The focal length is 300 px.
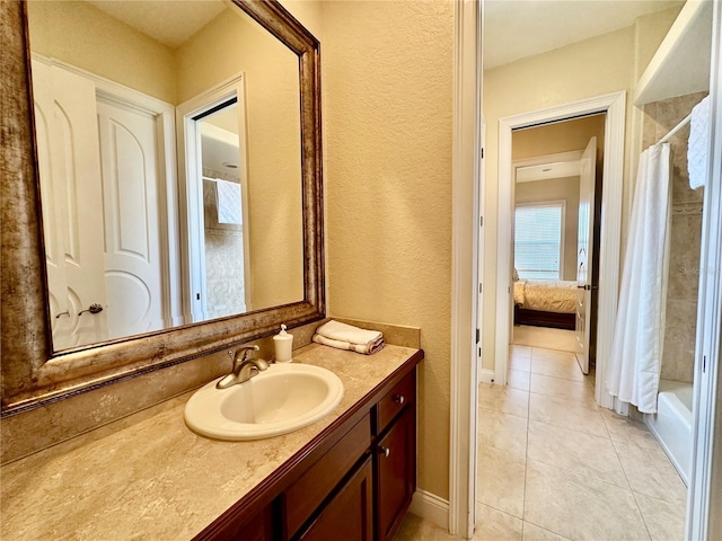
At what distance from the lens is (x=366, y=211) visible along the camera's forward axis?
1456mm

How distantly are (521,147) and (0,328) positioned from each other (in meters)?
4.77

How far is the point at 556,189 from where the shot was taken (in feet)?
20.1

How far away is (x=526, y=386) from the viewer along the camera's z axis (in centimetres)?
269

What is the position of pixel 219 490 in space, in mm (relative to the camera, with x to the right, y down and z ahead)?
(-273, 425, 570)

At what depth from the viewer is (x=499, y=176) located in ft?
8.57

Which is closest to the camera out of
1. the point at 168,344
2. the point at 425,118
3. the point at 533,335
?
the point at 168,344

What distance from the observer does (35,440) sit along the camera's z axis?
26.6 inches

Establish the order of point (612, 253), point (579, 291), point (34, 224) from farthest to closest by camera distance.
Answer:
point (579, 291) → point (612, 253) → point (34, 224)

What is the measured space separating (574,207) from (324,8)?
20.9 ft

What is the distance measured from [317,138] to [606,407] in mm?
2860

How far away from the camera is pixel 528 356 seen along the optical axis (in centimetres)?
342

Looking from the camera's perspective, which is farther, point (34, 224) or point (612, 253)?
point (612, 253)

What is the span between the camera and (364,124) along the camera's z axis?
1.44 metres

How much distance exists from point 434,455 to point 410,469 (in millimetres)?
131

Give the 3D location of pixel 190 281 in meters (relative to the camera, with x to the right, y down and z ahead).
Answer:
(-0.61, 0.04, 1.06)

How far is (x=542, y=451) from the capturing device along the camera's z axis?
1.83 metres

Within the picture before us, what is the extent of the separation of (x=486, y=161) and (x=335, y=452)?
265cm

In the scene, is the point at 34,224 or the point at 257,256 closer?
the point at 34,224

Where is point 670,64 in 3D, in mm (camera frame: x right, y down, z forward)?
(1819, -1209, 1737)

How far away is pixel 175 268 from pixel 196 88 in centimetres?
65

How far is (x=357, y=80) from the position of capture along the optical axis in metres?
1.45

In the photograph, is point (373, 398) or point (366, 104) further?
point (366, 104)
